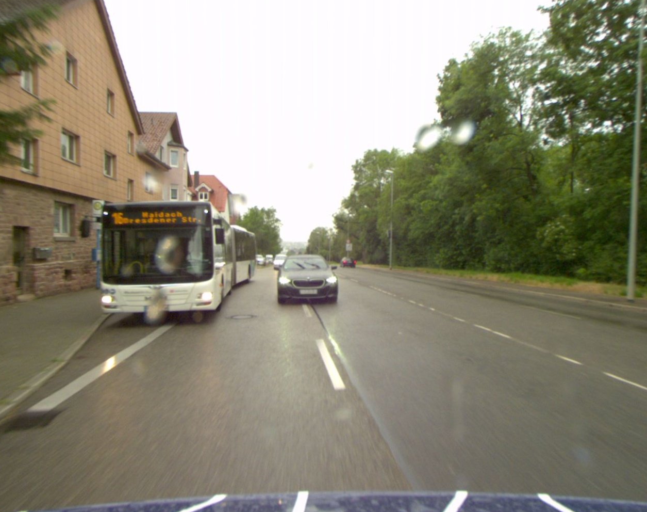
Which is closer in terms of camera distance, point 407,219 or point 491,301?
point 491,301

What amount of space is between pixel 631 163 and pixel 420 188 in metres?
29.7

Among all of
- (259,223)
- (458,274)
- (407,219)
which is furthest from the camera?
(259,223)

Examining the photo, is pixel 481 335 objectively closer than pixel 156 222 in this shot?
Yes

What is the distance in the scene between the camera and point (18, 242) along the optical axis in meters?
13.6

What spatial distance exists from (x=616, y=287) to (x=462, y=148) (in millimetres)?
12097

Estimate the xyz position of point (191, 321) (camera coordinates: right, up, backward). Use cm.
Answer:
(-333, -164, -1166)

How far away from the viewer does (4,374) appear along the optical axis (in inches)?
246

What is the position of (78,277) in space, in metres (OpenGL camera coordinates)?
(-9.15, -0.81, -17.09)

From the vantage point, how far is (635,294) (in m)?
15.4

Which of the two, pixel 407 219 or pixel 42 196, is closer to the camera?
pixel 42 196

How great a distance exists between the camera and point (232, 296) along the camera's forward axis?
58.3ft

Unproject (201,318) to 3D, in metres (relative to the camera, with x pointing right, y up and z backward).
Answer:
(-3.18, -1.62, -12.01)

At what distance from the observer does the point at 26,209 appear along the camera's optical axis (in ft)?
44.8

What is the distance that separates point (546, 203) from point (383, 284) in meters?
13.3

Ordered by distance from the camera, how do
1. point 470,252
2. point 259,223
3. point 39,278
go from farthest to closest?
point 259,223
point 470,252
point 39,278

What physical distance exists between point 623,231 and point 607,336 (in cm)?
1532

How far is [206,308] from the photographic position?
10.3 metres

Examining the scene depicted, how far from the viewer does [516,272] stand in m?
27.1

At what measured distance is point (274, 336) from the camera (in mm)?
9432

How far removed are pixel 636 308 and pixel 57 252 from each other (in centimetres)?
1857

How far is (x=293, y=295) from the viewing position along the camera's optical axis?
45.6ft

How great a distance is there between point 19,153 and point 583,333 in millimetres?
10309
